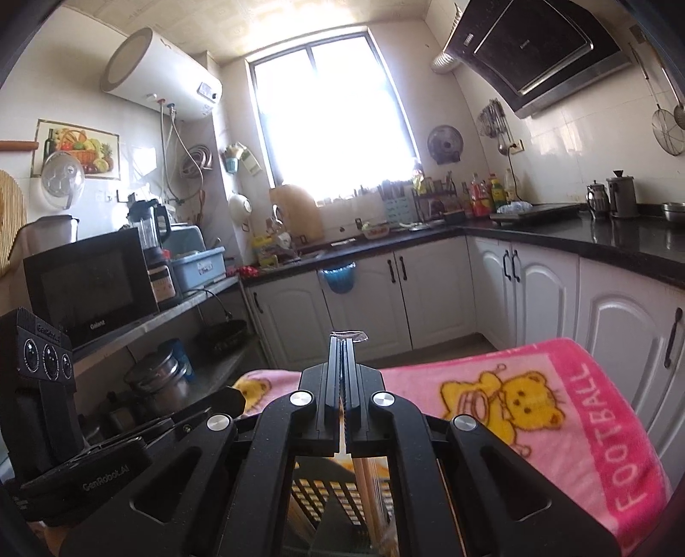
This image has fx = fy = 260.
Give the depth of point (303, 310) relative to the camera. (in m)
1.44 meters

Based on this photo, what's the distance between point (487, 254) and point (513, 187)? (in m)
0.62 meters

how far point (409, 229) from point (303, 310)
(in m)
0.82 meters

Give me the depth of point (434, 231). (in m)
1.33 meters

